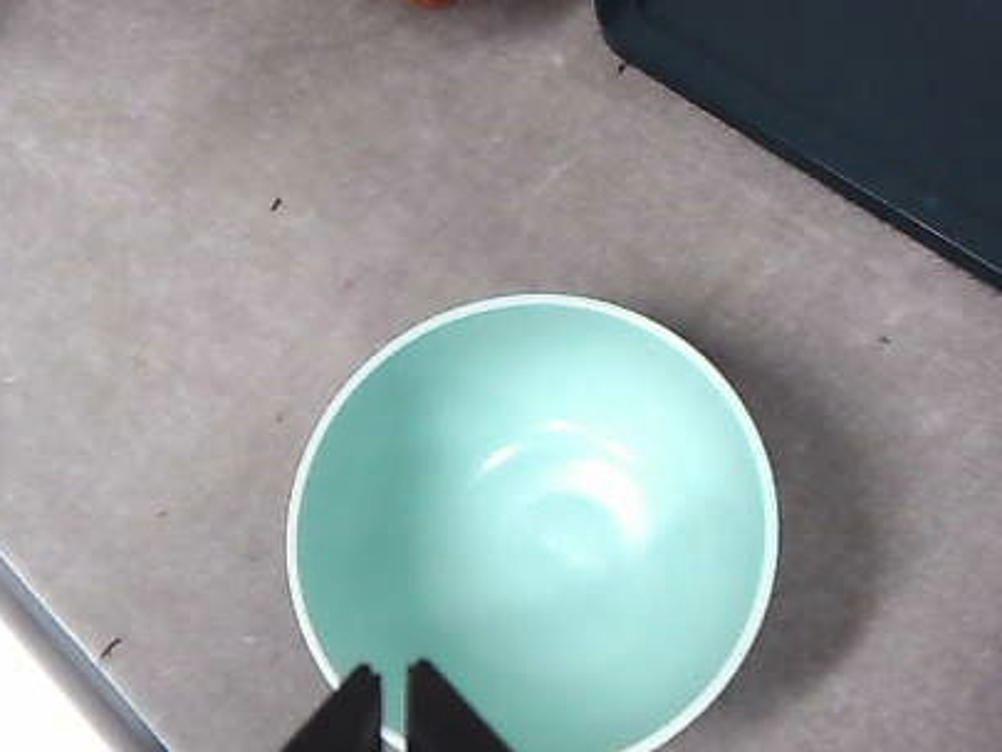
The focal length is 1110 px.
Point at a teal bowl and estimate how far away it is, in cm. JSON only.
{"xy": [530, 538], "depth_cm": 31.4}
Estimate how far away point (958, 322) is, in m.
0.300
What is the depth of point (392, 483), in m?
0.298
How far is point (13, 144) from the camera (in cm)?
42.9
